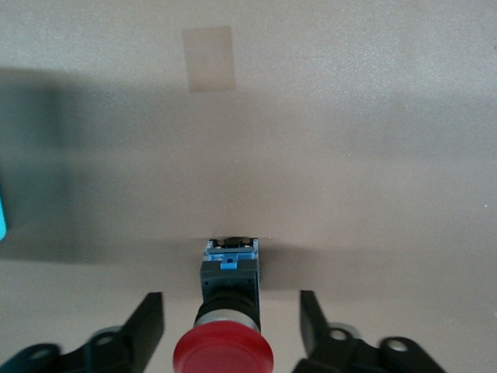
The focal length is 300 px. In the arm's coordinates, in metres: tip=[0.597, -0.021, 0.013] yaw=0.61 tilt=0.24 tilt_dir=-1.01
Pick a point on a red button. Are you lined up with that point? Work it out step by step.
Red button: at (224, 353)
Spot straight below the gripper: (234, 277)
Error right in the picture ≈ 0.002 m
Error up in the picture ≈ 0.022 m (as if seen from straight overhead; perspective puts the point's pixel below the landing spot)
Picture right, in the arm's axes = (cos(yaw), sin(yaw)) = (cos(0.61), sin(0.61)) = (0.820, 0.573)
Picture up, in the arm's axes = (-sin(yaw), cos(yaw)) = (-0.573, 0.820)
Move = error right · picture right + error up · picture up = 0.002 · (0.820, 0.573) + 0.022 · (-0.573, 0.820) = (-0.011, 0.019) m
Goal = tip + move = (0.597, -0.021) + (-0.011, 0.019) = (0.586, -0.002) m
Length of the move = √((-0.011)² + 0.019²) = 0.022 m
Lined up (within 0.02 m)? 0.022 ≥ 0.02, so no
